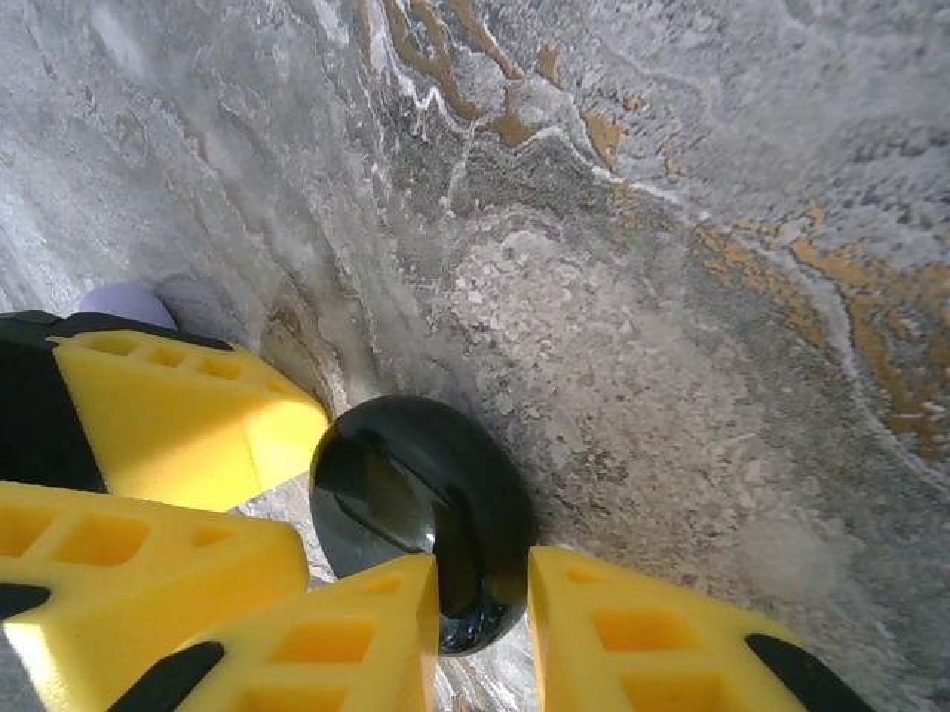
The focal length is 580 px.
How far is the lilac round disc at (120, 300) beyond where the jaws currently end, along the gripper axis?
about 3.9 inches
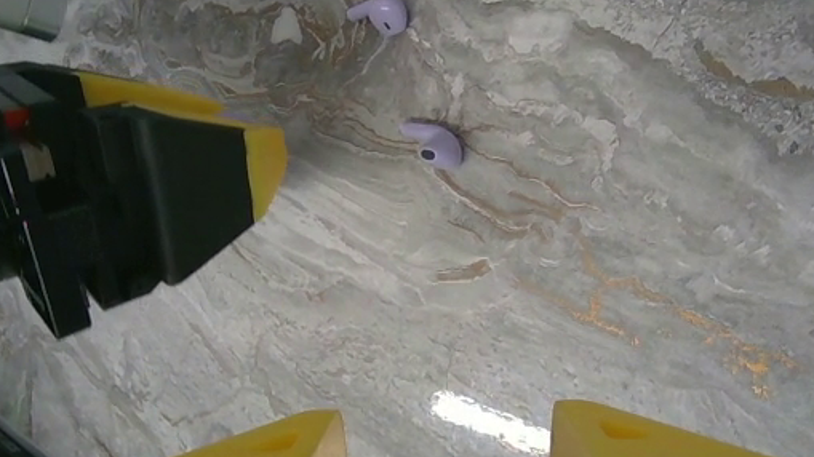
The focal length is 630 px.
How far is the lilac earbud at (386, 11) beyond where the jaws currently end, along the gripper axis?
about 7.3 inches
